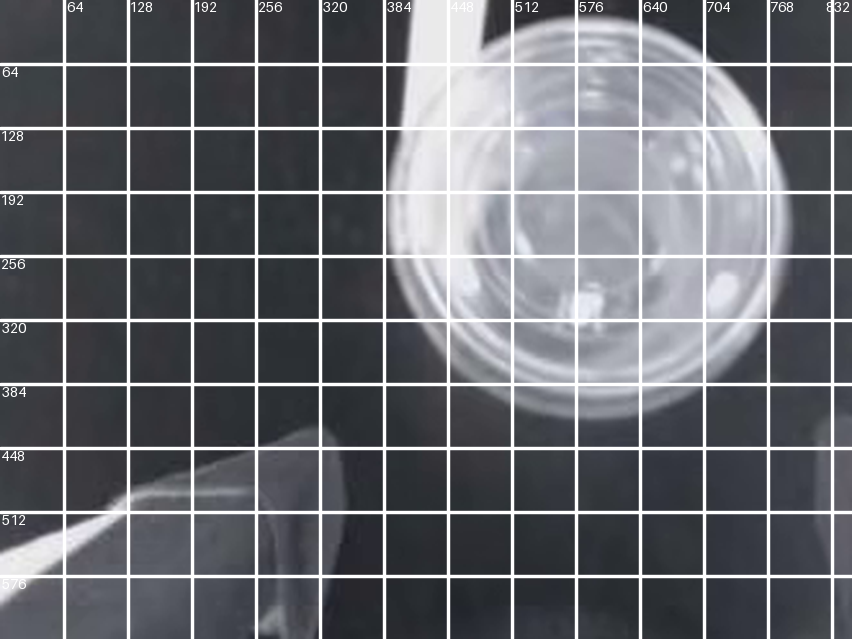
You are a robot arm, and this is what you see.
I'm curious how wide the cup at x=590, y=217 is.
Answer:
5.3 centimetres
